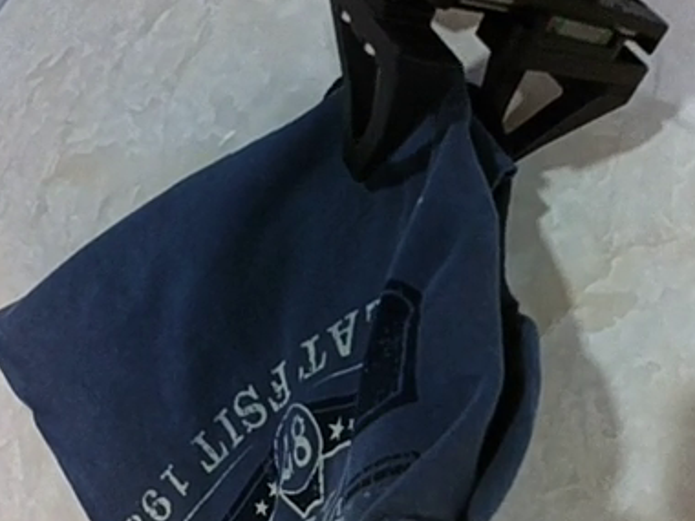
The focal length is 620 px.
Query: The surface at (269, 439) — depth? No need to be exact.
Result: 10 in.
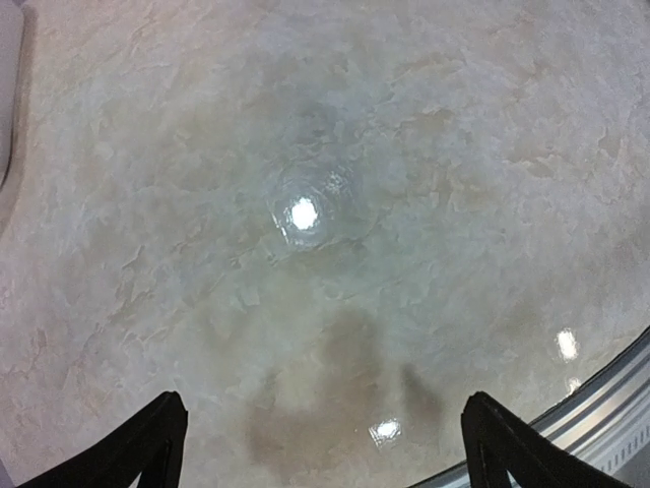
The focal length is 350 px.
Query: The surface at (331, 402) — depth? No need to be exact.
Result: 9 in.
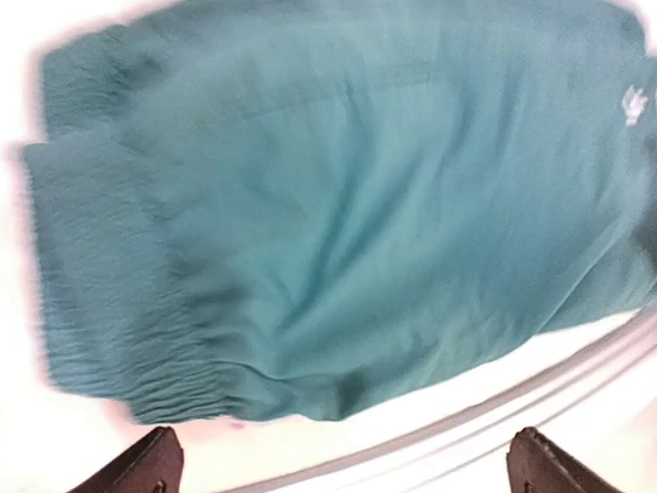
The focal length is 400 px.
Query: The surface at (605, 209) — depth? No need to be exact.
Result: 11 in.
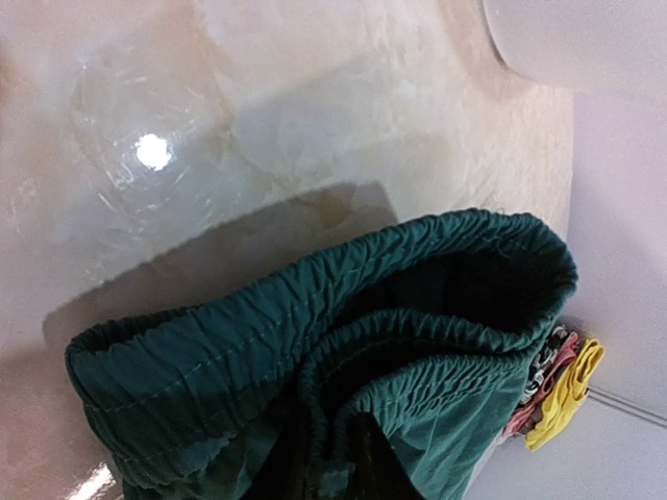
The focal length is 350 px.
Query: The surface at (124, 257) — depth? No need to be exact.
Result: 3 in.
